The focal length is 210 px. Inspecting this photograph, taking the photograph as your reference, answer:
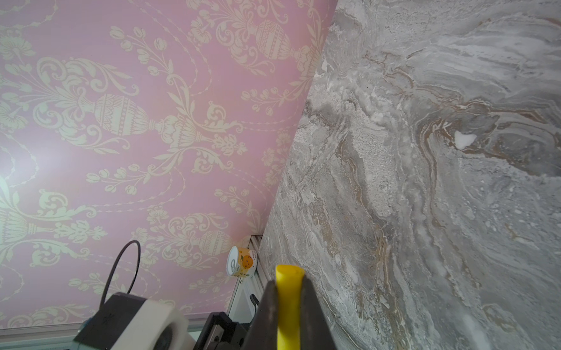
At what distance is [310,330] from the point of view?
0.220 ft

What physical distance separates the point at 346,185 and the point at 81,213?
1.942 feet

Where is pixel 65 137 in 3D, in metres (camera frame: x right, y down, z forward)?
(-0.444, -0.073, 0.456)

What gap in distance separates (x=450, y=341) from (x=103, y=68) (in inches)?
26.66

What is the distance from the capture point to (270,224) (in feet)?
1.949

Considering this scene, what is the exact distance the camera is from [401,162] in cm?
28.9

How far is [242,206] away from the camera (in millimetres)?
655

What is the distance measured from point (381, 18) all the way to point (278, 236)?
0.480m

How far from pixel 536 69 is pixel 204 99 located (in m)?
0.549

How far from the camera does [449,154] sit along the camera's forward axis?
9.37 inches

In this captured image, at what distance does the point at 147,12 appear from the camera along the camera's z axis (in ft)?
1.439

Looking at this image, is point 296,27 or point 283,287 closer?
point 283,287

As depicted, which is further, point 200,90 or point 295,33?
point 295,33

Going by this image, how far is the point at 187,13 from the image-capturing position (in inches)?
18.23

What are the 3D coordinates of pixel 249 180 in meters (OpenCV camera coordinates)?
(-0.090, 0.016, 0.639)

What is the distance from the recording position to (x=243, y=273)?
0.607 metres

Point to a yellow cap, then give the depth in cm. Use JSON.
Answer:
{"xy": [288, 301], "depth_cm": 9.0}

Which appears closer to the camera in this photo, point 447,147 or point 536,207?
point 536,207
